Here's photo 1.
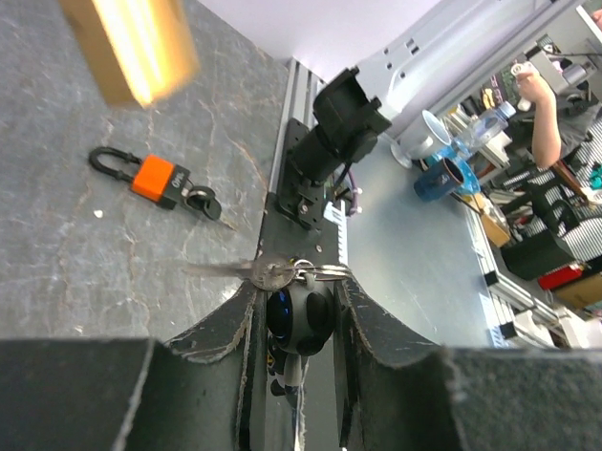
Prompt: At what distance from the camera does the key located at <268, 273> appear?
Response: approx. 5.0 inches

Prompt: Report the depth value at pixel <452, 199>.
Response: approx. 33.9 inches

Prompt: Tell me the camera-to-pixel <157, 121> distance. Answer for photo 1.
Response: approx. 16.2 inches

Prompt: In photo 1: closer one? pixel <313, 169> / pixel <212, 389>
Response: pixel <212, 389>

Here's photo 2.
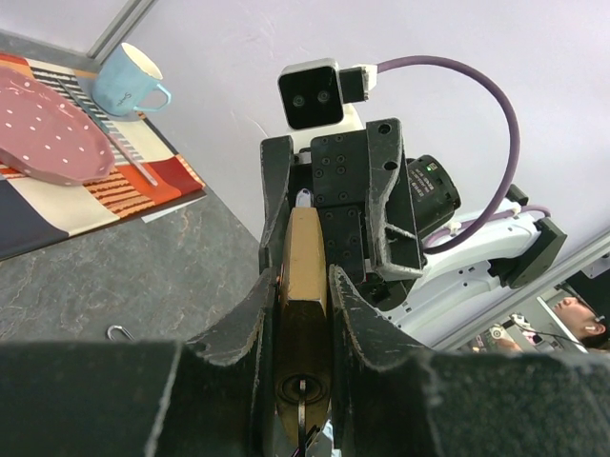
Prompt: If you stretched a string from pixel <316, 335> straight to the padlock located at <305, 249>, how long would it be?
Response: approx. 1.1 inches

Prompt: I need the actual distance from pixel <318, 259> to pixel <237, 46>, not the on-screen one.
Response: approx. 31.4 inches

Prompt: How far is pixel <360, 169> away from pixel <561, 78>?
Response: approx. 27.5 inches

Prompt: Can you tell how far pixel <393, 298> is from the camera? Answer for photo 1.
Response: approx. 20.1 inches

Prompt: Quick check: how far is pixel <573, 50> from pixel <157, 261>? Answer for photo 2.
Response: approx. 32.5 inches

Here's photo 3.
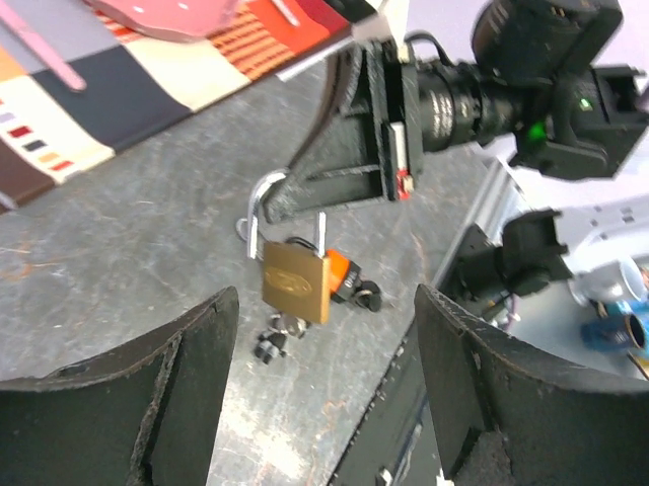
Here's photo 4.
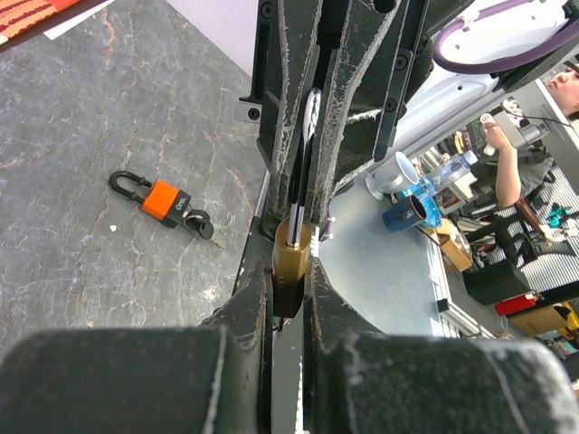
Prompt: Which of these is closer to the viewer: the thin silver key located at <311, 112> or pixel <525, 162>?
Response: the thin silver key located at <311, 112>

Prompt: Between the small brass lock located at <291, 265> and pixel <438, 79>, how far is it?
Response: approx. 16.0 inches

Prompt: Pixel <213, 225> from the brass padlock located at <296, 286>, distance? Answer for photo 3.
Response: approx. 4.9 inches

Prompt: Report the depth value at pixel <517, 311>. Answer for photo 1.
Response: approx. 30.4 inches

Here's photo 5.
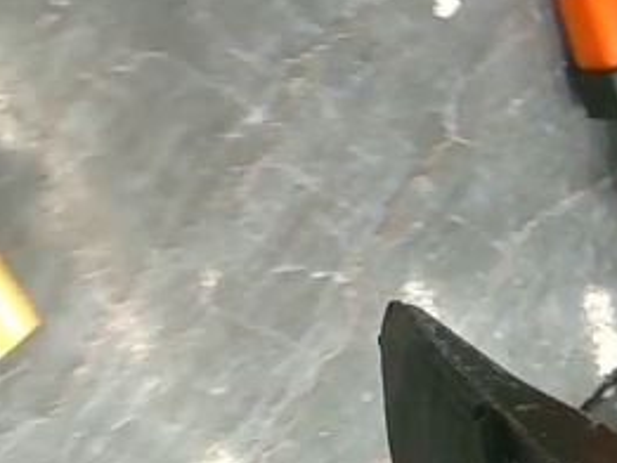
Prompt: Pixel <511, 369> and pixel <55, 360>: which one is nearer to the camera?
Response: pixel <55, 360>

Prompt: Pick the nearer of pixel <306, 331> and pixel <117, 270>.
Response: pixel <117, 270>

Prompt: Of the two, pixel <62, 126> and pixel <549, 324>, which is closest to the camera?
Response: pixel <62, 126>

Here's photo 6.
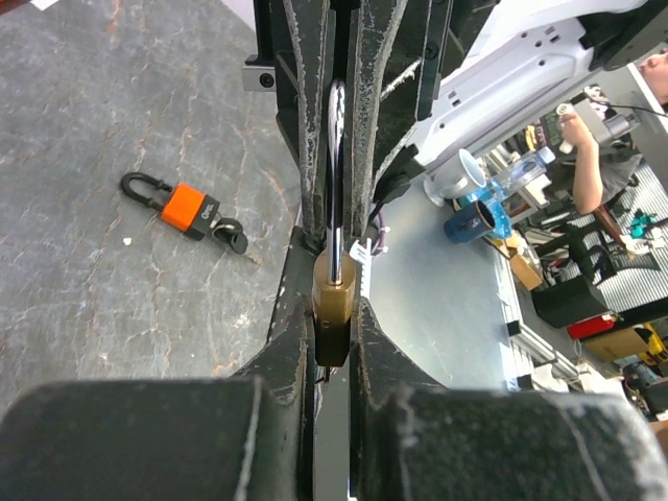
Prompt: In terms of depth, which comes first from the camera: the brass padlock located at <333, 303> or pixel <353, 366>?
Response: pixel <353, 366>

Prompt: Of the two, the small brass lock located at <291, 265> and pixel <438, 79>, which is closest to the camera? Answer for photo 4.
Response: the small brass lock located at <291, 265>

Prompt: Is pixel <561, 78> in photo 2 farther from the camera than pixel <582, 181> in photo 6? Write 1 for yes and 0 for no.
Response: 0

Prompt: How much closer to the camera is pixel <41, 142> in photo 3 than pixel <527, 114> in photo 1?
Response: 39.0 inches

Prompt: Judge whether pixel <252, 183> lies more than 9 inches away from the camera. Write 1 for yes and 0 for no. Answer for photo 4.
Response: 1

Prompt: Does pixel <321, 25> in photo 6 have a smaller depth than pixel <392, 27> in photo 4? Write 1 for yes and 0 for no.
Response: 1

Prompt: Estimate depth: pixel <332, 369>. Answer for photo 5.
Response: approx. 10.1 inches

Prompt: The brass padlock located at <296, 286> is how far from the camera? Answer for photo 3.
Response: approx. 11.6 inches

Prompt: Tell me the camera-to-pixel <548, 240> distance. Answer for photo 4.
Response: approx. 117.7 inches

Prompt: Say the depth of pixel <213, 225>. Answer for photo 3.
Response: approx. 14.6 inches

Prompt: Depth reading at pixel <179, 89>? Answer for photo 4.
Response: approx. 20.9 inches

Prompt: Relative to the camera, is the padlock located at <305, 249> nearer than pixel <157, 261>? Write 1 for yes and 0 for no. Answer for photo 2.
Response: 1

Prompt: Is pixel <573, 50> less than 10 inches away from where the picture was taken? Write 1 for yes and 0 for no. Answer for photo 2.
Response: 0

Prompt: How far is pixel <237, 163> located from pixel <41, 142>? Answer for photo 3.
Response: approx. 6.6 inches

